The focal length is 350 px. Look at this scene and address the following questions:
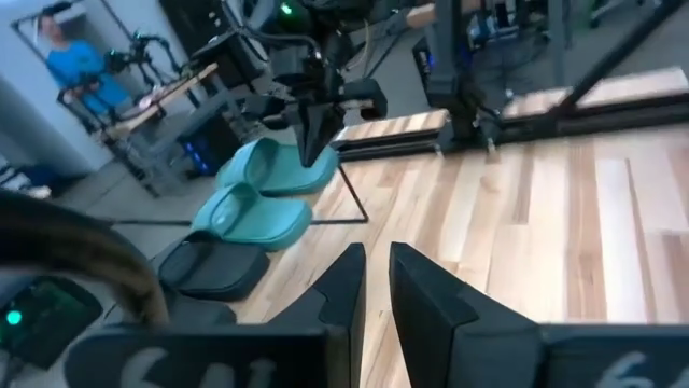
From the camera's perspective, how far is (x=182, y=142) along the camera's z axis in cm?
347.1

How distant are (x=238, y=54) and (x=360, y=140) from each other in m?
4.25

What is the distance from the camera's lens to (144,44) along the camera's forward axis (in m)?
4.00

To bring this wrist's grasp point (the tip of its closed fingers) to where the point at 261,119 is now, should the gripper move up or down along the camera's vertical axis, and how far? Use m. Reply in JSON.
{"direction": "up", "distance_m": 0.130}

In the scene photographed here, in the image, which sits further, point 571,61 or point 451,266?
point 571,61

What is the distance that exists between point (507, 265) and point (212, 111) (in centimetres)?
368.0

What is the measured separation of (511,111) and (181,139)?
340.3 centimetres

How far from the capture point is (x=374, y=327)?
50.3 centimetres

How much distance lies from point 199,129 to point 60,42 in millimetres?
1968

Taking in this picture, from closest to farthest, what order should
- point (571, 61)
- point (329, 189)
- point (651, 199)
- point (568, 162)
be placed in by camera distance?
point (651, 199), point (568, 162), point (329, 189), point (571, 61)

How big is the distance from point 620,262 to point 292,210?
41.9 cm

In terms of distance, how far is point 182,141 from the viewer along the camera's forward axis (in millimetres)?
3465

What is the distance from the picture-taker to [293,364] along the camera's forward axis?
0.116 ft

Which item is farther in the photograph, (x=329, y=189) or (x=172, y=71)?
(x=172, y=71)

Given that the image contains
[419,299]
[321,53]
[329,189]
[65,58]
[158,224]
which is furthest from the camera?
[65,58]

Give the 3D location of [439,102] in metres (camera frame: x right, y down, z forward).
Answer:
(0.175, -0.179, 0.655)

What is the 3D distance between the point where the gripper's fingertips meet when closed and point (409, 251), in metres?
0.01

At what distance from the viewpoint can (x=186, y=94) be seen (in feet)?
13.29

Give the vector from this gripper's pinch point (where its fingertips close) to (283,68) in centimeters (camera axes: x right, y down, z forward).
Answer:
(-8.6, -17.4, 30.7)

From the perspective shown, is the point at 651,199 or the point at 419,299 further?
the point at 651,199

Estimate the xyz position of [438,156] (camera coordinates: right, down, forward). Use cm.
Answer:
(19.8, -8.9, 75.2)

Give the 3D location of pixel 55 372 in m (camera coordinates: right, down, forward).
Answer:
(-1.858, 1.110, 2.200)

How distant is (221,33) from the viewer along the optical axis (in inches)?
170.24

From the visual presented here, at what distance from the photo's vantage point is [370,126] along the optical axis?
3.183 feet

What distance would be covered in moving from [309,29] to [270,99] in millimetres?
104

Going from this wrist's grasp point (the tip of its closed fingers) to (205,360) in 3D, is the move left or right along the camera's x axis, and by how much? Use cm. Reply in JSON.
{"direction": "left", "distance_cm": 2.4}

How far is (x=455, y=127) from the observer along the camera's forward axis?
2.354 feet
